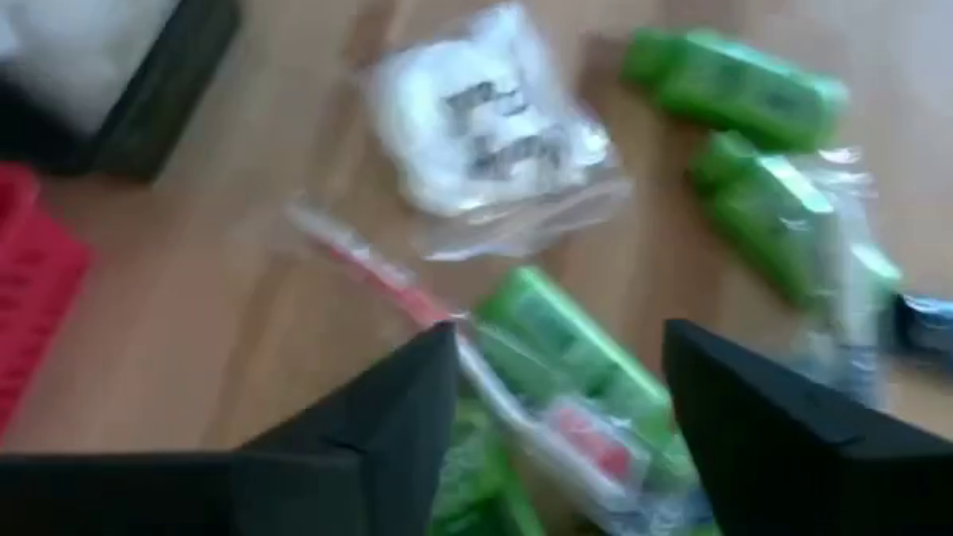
Operator: If something struck the green bottle located at column 716, row 81 on its right as seen in the photo, would the green bottle located at column 716, row 81 move toward the edge or the middle of the frame?
Robot: the middle
Operator: If a pan meant to centre the green bottle located at column 716, row 81 went the right way but far too far, which edge of the view would the green bottle located at column 716, row 81 drift toward, right or left?
Robot: left
